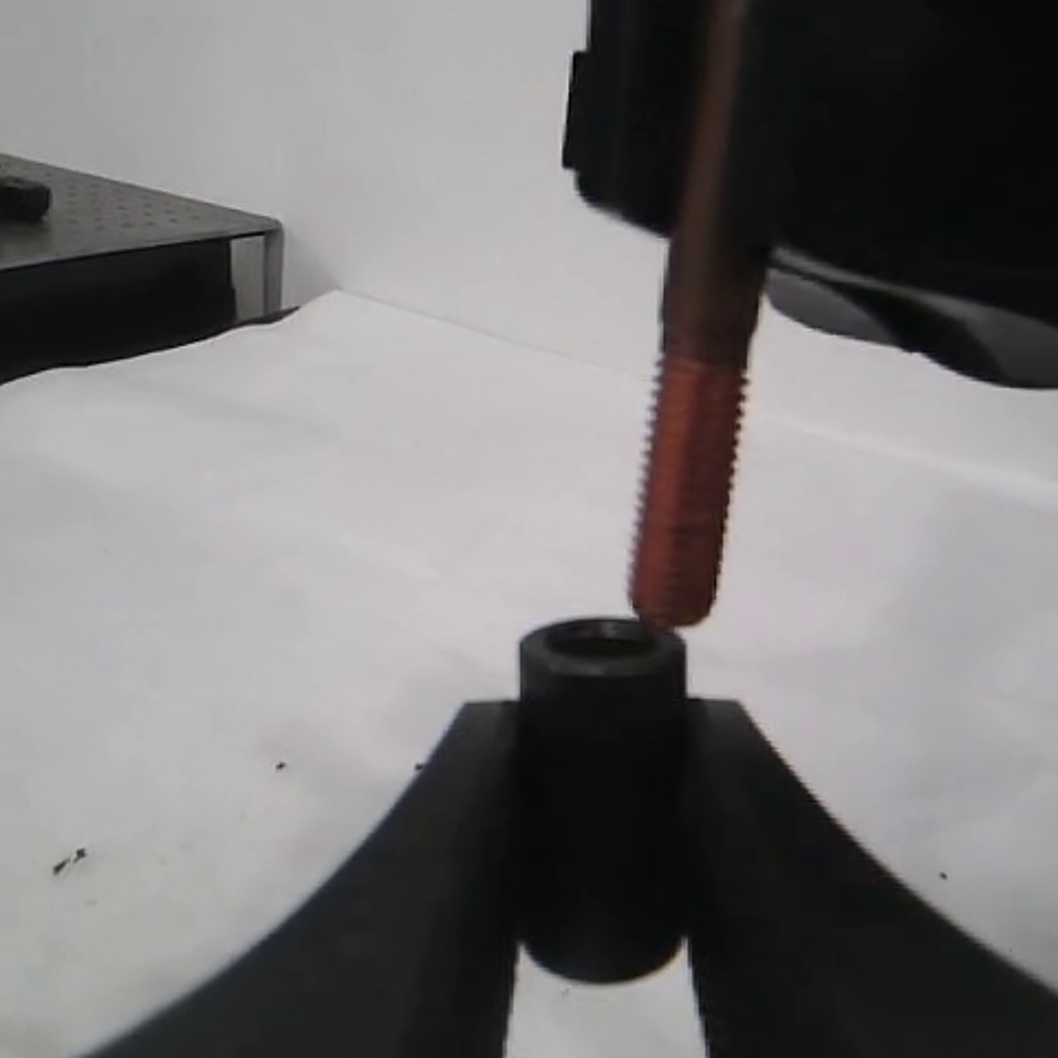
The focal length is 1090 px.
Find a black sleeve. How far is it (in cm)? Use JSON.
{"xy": [602, 796], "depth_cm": 10.4}
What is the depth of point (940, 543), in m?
0.604
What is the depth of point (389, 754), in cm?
36.6
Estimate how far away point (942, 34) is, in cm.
10.0
